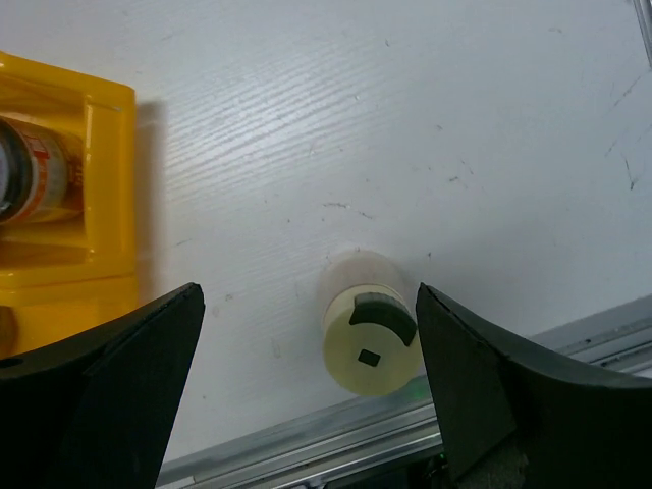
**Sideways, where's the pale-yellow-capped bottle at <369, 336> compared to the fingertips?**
Probably 1.0in right.

